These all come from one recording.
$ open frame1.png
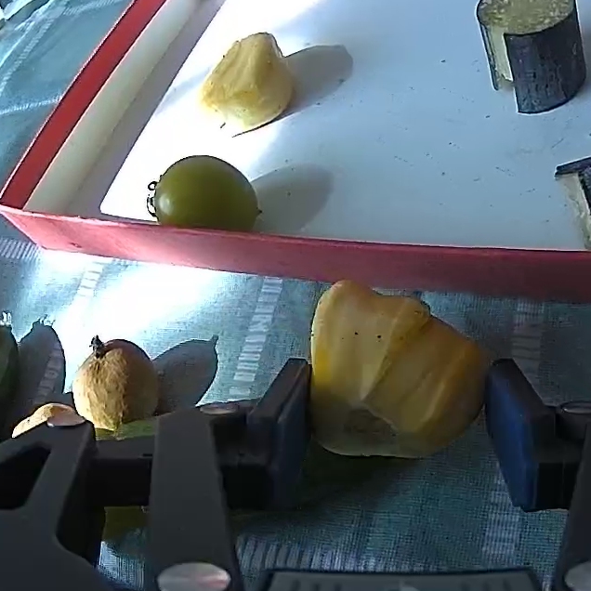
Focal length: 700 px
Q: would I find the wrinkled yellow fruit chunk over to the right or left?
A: right
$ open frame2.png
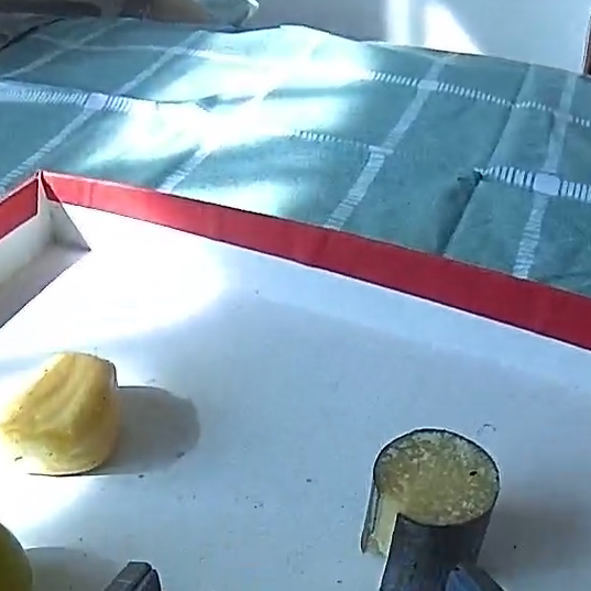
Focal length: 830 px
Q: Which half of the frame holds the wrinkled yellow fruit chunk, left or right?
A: left
